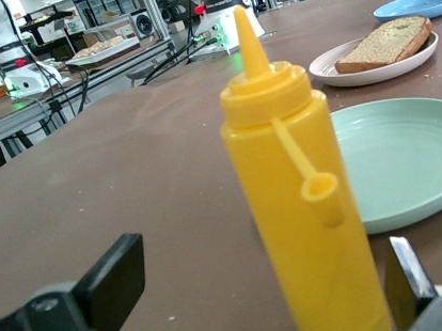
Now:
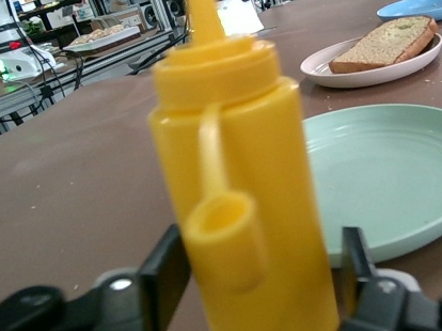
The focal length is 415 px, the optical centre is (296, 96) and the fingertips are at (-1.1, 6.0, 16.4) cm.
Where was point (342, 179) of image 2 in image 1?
[361, 165]
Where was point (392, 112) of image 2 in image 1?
[399, 106]
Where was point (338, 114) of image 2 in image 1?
[351, 111]
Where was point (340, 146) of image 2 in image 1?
[356, 138]
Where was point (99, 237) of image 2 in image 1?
[153, 229]
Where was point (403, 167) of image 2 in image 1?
[412, 151]
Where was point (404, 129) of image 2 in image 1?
[410, 120]
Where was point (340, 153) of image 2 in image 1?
[357, 143]
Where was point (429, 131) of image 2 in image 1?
[433, 120]
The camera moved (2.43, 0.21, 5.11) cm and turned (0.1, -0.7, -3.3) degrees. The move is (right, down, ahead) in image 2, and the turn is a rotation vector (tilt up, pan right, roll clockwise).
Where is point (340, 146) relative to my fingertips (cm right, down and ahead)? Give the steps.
Match in image 1: (356, 138)
Lens distortion: small
With the camera's turn undone = (356, 138) rotated by (-0.1, 0.7, 3.3) degrees = (359, 142)
Shift in x = 359 - 340 = 19 px
Pixels from centre = 359 - 296 = 63 px
Depth = (focal length × move right - pixels from centre × move ahead) / shift = (415 × 2.43 - 63 × 5.11) / 19 = (1008.45 - 321.93) / 19 = 686.52 / 19 = 36.1 cm
Right of the camera = (x - centre x) × depth / focal length = (340 - 296) × 36.1 / 415 = 3.8 cm
Down from the camera = (y - centre y) × depth / focal length = (146 - 96) × 36.1 / 415 = 4.3 cm
Offset = (right, down, depth) - fingertips = (3.8, 4.3, 36.1) - (-1.1, 6.0, 16.4) = (4.9, -1.7, 19.7) cm
Between the fingers? no
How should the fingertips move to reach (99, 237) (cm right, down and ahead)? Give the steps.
Match in image 1: (153, 229)
Lens distortion: small
With the camera's turn undone = (153, 229) rotated by (-0.1, 0.7, 3.3) degrees = (151, 221)
Shift in x = 151 - 99 = 52 px
Pixels from centre = 151 - 296 = -145 px
Depth = (focal length × move right - pixels from centre × move ahead) / shift = (415 × 2.43 - (-145) × 5.11) / 52 = (1008.45 - (-740.95)) / 52 = 1749.4 / 52 = 33.6 cm
Right of the camera ≈ -16.2 cm
Down from the camera ≈ 11.6 cm
Offset = (right, down, depth) - fingertips = (-16.2, 11.6, 33.6) - (-1.1, 6.0, 16.4) = (-15.1, 5.6, 17.2) cm
Between the fingers? no
